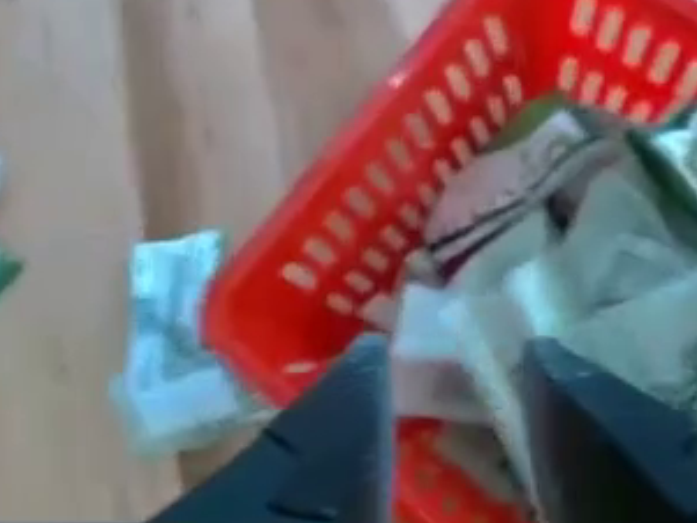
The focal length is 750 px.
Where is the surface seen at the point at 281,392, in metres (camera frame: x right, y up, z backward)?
(-0.013, -0.026, -0.155)

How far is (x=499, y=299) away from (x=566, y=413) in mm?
67

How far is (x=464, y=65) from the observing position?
164 mm

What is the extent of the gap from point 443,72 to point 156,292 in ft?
0.336

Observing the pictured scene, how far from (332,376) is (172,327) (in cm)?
12.4

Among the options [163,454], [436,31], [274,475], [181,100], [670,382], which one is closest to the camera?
[274,475]

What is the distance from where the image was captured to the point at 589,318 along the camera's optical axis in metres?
0.144

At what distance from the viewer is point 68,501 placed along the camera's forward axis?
21.3 centimetres

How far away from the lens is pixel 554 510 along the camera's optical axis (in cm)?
8.9

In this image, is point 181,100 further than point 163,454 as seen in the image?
Yes

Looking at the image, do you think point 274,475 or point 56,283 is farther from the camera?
point 56,283

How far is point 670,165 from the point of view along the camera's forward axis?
0.462 ft

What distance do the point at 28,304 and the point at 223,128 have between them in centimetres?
7.8

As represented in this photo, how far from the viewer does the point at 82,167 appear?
23.5 cm

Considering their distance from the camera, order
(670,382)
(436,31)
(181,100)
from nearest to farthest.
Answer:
(670,382)
(436,31)
(181,100)

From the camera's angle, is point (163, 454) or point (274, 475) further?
point (163, 454)

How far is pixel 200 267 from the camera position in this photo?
215 millimetres

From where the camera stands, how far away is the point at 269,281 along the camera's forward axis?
16.3cm

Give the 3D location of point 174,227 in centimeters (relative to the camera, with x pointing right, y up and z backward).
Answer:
(-5.0, 1.0, -22.4)

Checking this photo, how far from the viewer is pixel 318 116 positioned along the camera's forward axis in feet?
0.725

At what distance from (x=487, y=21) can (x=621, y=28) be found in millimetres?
29

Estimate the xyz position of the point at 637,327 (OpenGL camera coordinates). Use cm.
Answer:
(5.4, -1.2, -13.9)

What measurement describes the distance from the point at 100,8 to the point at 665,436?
0.752 ft
